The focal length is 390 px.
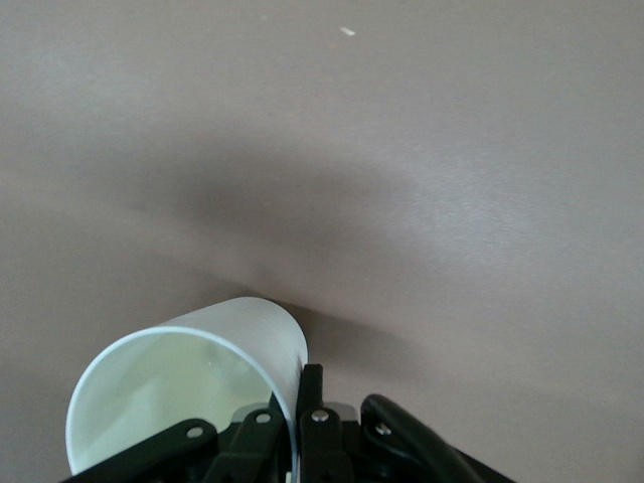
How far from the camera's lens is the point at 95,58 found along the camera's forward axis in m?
0.184

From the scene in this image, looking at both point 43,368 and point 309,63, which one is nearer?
point 309,63

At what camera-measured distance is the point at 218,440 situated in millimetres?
113

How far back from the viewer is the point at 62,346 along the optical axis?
20.1 centimetres

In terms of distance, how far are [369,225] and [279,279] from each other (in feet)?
0.166

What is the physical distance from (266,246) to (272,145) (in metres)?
0.048

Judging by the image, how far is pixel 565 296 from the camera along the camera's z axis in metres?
0.181

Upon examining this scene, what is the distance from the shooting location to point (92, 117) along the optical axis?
0.187 m

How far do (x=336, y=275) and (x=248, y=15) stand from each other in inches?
4.99

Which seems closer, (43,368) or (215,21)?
(215,21)

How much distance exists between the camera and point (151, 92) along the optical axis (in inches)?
7.23

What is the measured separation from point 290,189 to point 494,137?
96 mm

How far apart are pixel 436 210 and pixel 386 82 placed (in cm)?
6.3

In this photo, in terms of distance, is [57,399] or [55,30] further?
[57,399]

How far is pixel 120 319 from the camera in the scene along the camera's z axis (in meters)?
0.197

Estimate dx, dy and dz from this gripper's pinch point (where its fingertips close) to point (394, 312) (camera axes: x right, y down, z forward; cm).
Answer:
(4.5, -2.6, 2.3)

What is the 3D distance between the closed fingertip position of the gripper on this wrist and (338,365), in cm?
3.3

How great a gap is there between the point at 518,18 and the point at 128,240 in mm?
208

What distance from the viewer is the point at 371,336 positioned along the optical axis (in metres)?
0.189

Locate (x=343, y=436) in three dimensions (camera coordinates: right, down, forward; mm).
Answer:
(6, 55, 111)

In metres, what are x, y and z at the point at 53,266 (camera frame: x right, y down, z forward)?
(-0.138, 0.012, 0.196)

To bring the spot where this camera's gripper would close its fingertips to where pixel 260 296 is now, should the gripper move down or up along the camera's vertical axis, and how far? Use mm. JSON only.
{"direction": "up", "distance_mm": 34}

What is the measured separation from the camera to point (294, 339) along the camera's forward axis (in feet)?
0.561

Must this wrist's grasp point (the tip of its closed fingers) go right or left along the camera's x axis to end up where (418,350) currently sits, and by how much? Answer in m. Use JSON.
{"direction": "right", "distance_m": 0.056}

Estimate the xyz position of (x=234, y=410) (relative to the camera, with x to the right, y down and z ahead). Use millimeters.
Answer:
(-45, 83, 193)
